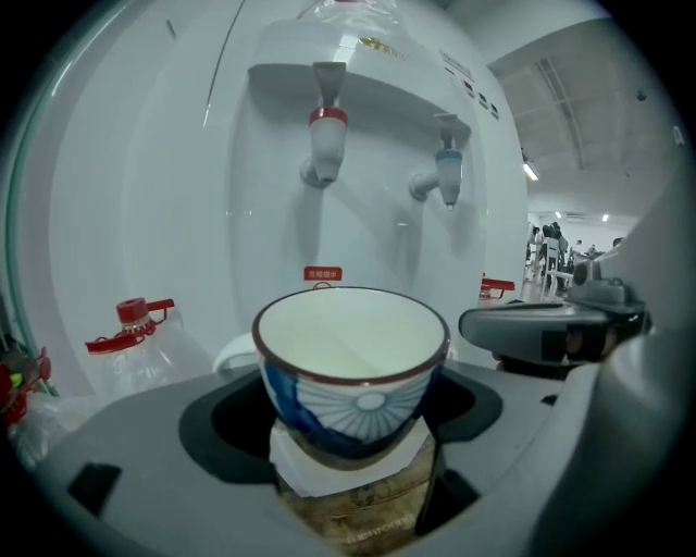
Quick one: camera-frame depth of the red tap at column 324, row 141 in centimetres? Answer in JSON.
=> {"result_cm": 7.3}
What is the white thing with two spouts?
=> A water dispenser
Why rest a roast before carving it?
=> Resting lets the juices settle back into the meat, so less is lost when it's cut.
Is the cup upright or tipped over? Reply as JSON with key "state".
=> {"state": "upright"}
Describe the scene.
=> A gripper is close to a patterned cup in front of a white water dispenser with two taps. Clear plastic bottles with red caps or handles stand nearby. In the background on the right, there are people in a bright, white room.
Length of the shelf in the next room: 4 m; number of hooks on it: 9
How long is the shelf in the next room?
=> The shelf in the next room is 4 m long.
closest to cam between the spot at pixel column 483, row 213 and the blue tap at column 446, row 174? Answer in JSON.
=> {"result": "blue tap at column 446, row 174"}
